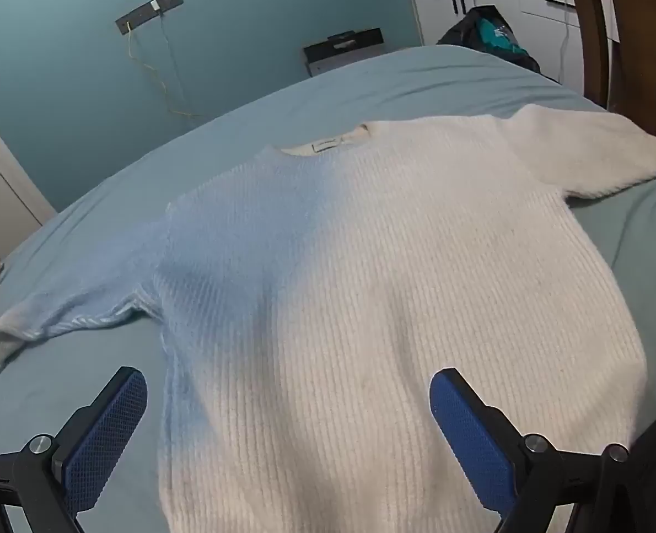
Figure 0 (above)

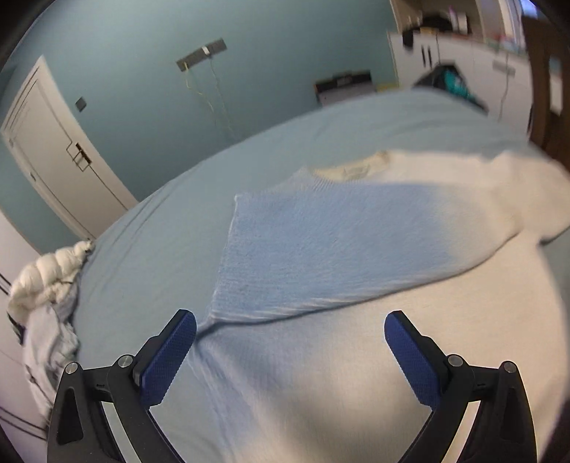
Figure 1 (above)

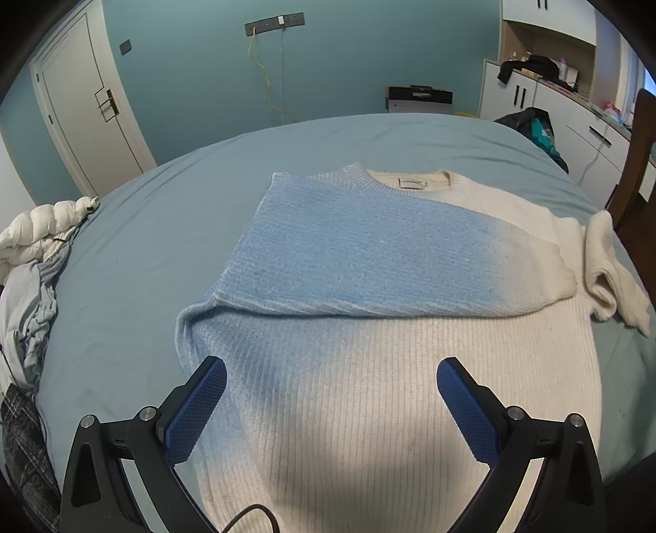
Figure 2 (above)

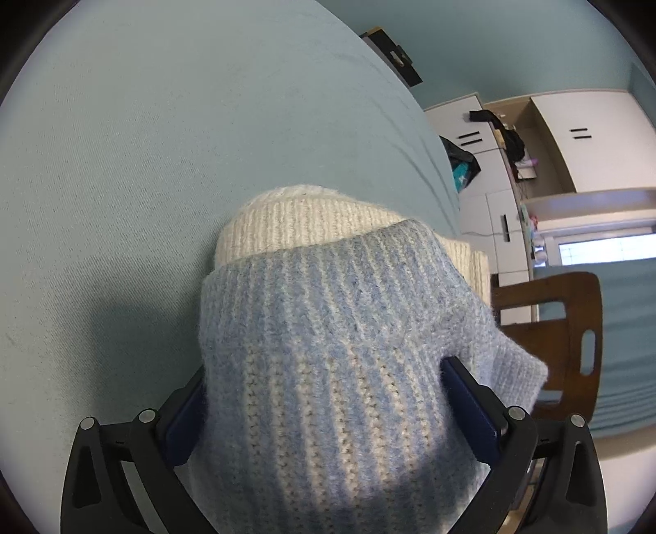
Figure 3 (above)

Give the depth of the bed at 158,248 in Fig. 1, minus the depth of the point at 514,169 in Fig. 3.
-25.4 inches
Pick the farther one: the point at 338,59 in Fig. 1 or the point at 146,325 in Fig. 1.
The point at 338,59 in Fig. 1
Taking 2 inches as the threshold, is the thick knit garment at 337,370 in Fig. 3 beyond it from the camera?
Yep
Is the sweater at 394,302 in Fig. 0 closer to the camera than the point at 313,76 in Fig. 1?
Yep
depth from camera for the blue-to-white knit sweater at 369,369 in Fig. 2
About 9.0 inches
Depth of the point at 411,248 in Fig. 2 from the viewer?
About 12.1 inches
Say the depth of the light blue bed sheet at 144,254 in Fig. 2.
About 14.5 inches
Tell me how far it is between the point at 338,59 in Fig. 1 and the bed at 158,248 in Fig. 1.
About 63.8 inches
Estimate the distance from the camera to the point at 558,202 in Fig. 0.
About 13.5 inches
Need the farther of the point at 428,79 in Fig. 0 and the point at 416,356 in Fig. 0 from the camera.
The point at 428,79 in Fig. 0
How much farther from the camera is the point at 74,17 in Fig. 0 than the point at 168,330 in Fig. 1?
32.2 inches
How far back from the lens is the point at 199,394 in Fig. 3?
About 3.2 inches
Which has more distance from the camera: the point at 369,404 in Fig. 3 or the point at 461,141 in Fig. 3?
The point at 461,141 in Fig. 3
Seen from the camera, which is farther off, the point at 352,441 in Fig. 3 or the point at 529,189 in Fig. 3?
The point at 529,189 in Fig. 3
